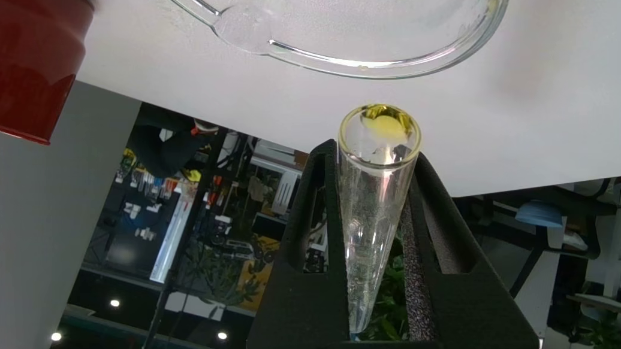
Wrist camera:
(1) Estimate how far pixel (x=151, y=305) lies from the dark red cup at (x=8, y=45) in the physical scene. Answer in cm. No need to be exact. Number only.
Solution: 363
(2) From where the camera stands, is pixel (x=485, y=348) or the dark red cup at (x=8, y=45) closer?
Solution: pixel (x=485, y=348)
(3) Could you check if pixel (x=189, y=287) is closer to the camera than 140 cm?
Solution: No
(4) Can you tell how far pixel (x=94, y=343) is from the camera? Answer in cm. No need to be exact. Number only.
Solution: 337
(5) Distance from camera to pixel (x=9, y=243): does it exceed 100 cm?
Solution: No
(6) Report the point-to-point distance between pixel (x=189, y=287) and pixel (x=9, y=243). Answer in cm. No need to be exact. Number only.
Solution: 272
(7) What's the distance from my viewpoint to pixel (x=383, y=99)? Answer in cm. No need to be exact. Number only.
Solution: 25
